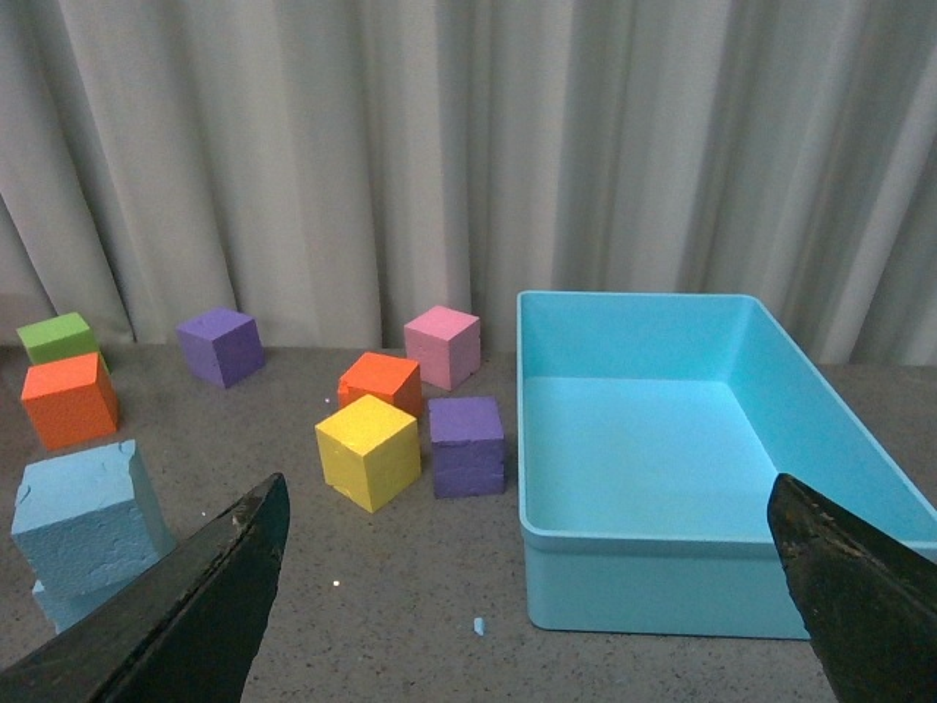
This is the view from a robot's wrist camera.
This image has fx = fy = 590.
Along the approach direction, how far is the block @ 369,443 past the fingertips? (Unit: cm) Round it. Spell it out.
Twenty-eight centimetres
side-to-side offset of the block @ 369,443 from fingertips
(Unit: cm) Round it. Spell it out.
Left by nine centimetres
